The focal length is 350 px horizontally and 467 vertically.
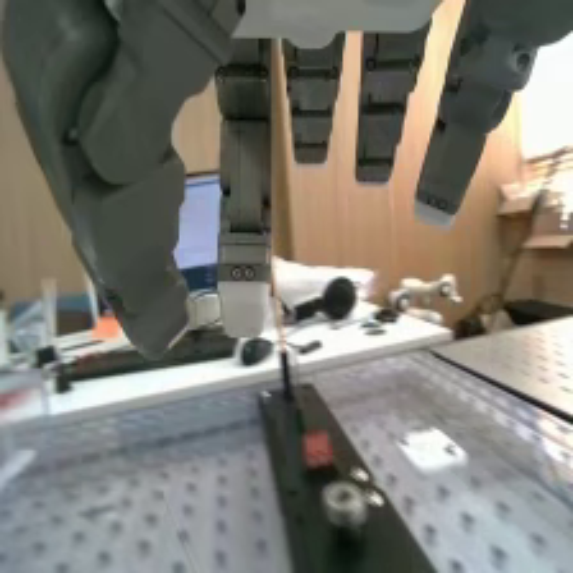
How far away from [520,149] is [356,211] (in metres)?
1.32

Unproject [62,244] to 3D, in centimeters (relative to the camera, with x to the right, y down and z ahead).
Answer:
(-161.6, -22.0, 247.0)

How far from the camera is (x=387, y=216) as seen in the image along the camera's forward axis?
8.349 ft

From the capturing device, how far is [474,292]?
2.64 metres

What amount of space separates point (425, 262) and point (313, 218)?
869 millimetres

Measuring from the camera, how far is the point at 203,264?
3.837 feet

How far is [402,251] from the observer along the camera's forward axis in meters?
2.56

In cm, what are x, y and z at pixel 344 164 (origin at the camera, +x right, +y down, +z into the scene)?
(38.7, -65.3, 252.1)

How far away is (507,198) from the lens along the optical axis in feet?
8.63

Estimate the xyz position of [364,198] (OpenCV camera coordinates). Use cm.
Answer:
(53.6, -47.3, 252.8)

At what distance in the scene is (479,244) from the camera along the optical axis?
8.653 ft

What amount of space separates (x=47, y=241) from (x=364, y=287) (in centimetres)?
236.4

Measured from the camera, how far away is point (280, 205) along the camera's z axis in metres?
2.54

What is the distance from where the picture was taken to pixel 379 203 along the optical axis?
8.324 feet

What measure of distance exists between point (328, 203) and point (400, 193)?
1.734 ft

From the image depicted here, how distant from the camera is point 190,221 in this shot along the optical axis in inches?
46.05
